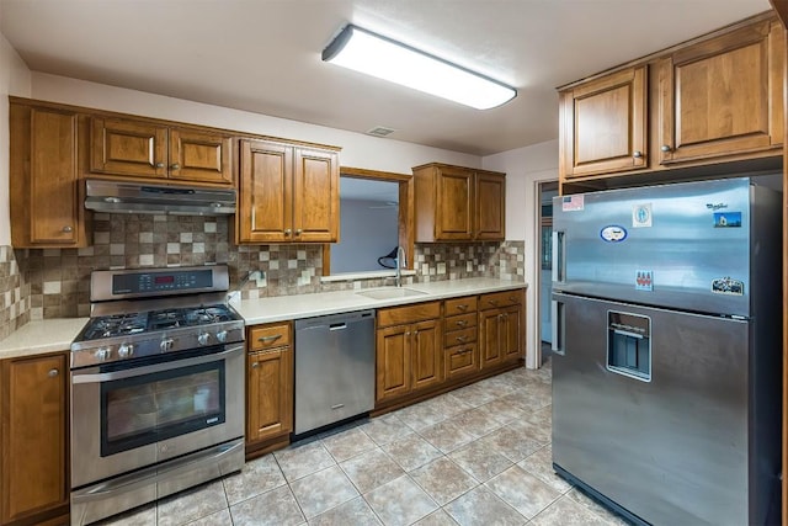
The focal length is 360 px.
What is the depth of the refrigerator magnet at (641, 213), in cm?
169.8
